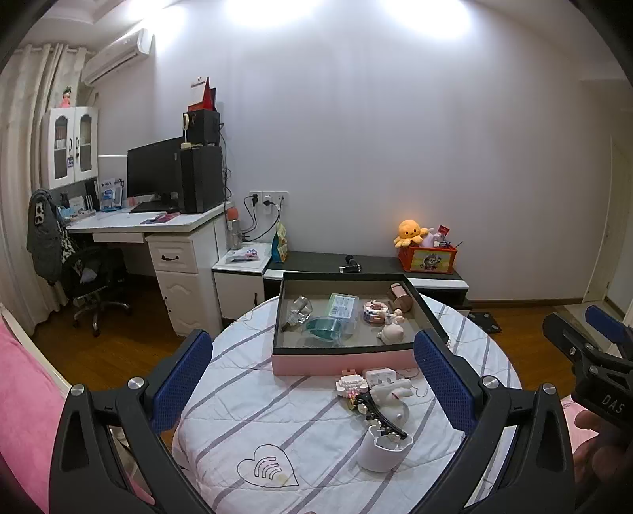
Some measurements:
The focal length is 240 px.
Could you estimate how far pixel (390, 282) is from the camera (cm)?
Roughly 55 centimeters.
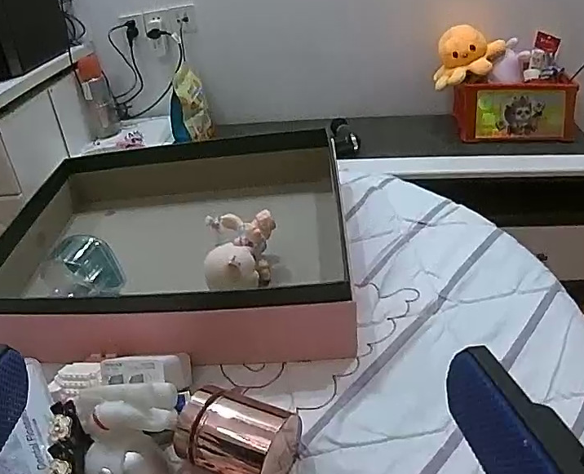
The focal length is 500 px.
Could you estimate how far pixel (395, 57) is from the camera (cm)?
Roughly 135 centimeters.
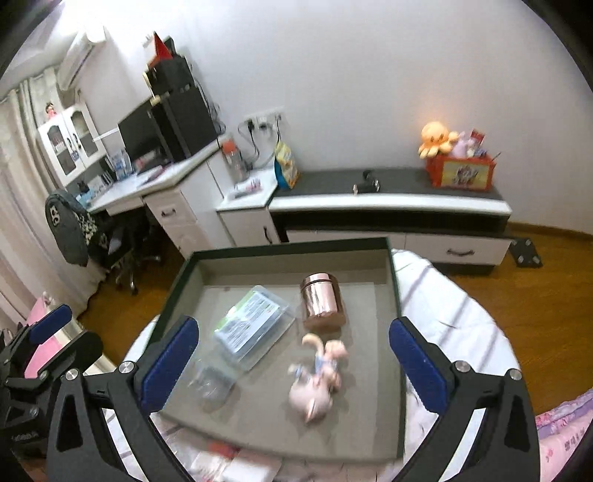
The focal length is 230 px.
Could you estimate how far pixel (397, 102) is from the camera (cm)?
Roughly 83 centimeters.
